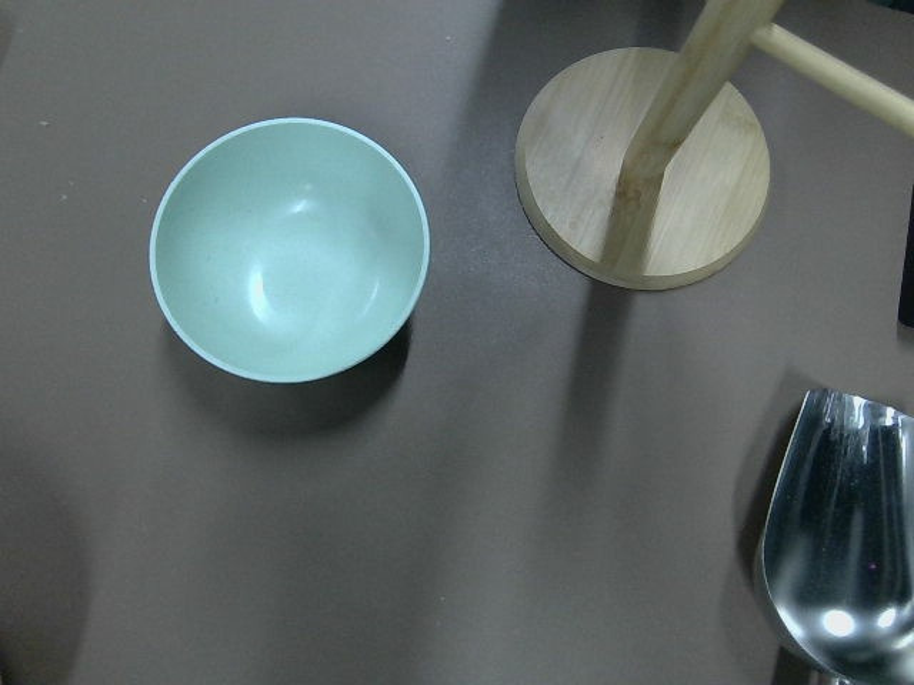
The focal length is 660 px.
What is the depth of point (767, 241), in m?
0.386
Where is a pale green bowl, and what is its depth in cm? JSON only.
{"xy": [290, 241], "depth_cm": 36.8}
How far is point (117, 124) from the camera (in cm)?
39.0
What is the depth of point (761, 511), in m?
0.354
